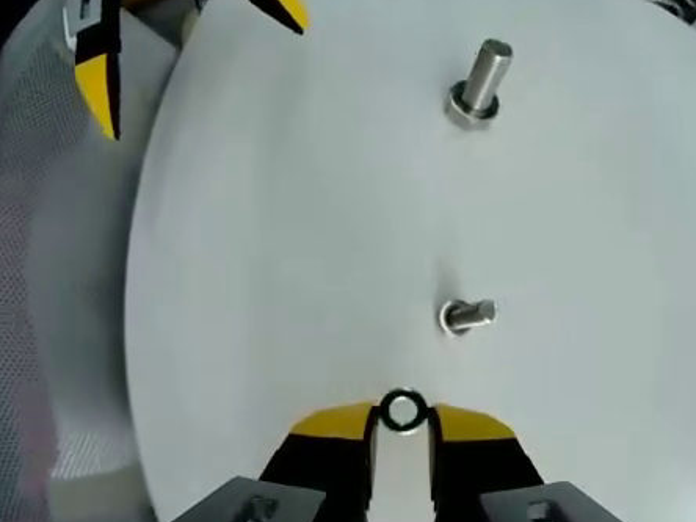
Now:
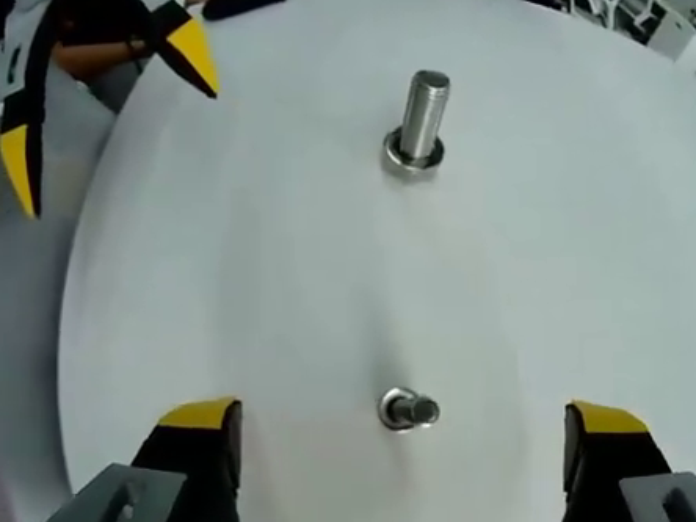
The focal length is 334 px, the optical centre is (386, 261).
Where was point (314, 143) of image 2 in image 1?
[384, 86]
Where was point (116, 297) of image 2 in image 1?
[191, 215]
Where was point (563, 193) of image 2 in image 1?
[600, 158]
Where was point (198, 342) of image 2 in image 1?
[274, 255]
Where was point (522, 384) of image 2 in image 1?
[549, 316]
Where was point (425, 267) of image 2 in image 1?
[478, 205]
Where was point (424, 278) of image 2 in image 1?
[476, 214]
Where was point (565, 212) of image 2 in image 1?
[600, 175]
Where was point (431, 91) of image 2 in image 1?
[496, 58]
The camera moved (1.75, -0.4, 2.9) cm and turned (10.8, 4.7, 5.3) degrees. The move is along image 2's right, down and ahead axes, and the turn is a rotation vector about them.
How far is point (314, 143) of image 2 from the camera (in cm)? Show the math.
Same point in image 1: (384, 86)
Lens distortion: too large to triangulate
Depth by eye ≈ 20.2 cm
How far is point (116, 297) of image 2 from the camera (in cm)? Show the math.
Same point in image 1: (191, 215)
Lens distortion: too large to triangulate
Depth by eye ≈ 14.7 cm
